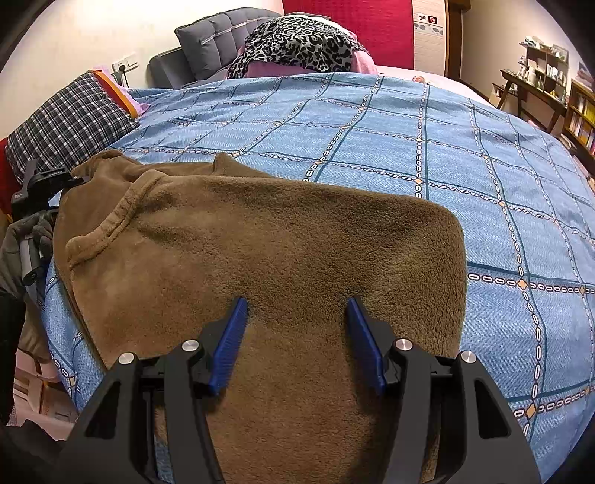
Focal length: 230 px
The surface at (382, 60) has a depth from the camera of 217 cm.
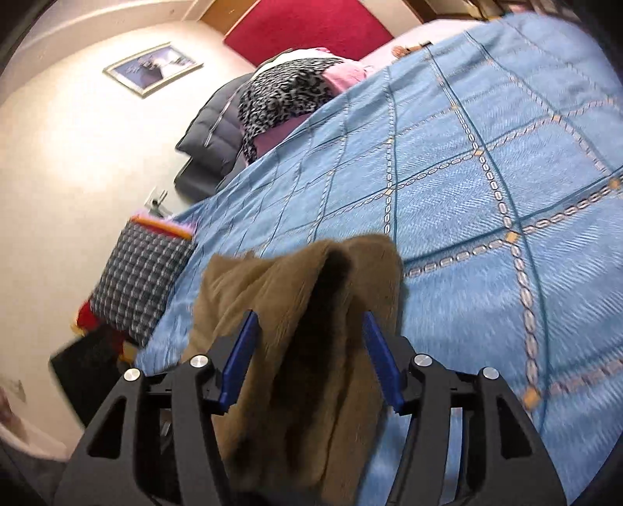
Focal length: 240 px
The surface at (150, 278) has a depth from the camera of 74 cm.
